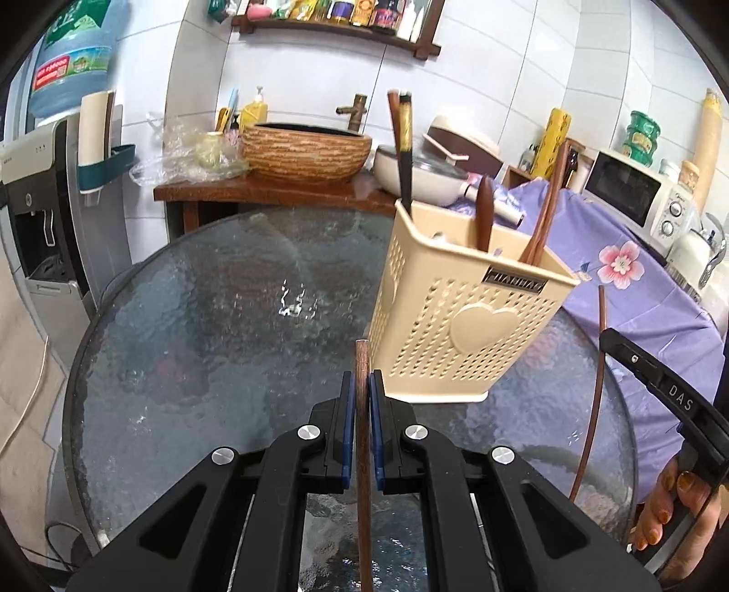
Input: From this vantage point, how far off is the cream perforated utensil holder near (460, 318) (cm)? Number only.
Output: 17.7
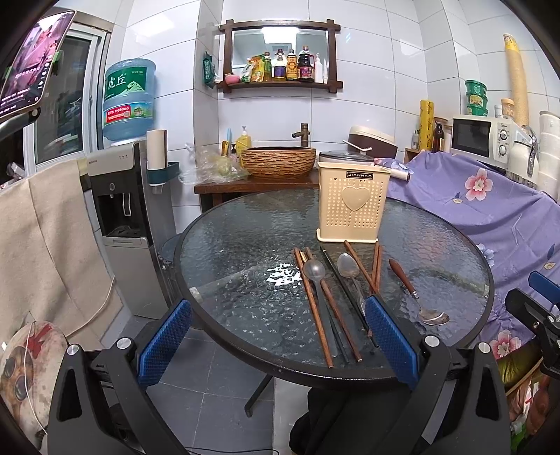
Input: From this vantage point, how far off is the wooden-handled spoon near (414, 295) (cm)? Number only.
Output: 27.0
